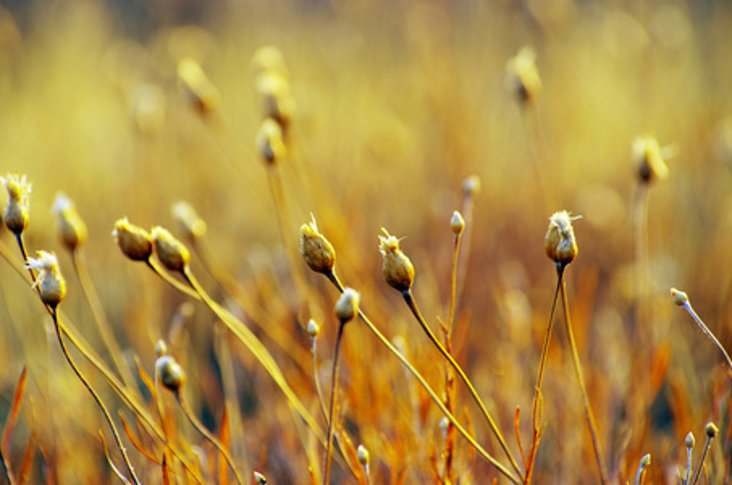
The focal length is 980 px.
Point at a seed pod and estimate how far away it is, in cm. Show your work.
Pixel: (395, 264)
Endpoints: (382, 228), (406, 290)
Size in the image = sqrt((406 - 382)**2 + (290 - 228)**2) = 66 px
Actual size ~ 1.6 cm
Depth = focal length * actual size / size in the image = 980 * 1.6 / 66 = 23.8 cm
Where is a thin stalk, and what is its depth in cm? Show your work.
Pixel: (462, 375)
Endpoints: (404, 291), (519, 474)
Size in the image = sqrt((519 - 404)**2 + (474 - 291)**2) = 216 px
Actual size ~ 5.2 cm
Depth = focal length * actual size / size in the image = 980 * 5.2 / 216 = 23.6 cm
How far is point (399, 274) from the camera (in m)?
0.24
